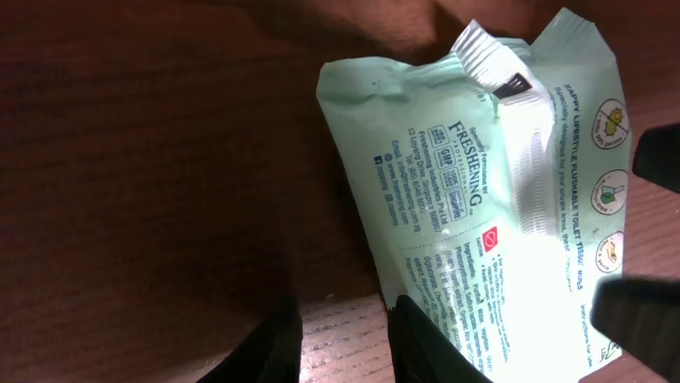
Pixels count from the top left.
Q: What's the left-right and up-down distance between where the gripper is pointing and the green packet at x=480, y=136 in m? Positive means right and up.
A: (0.036, 0.046)
Q: How far ahead of the fingertips is the green packet at x=480, y=136, measured along the gripper's pointing direction in m?
A: 0.015
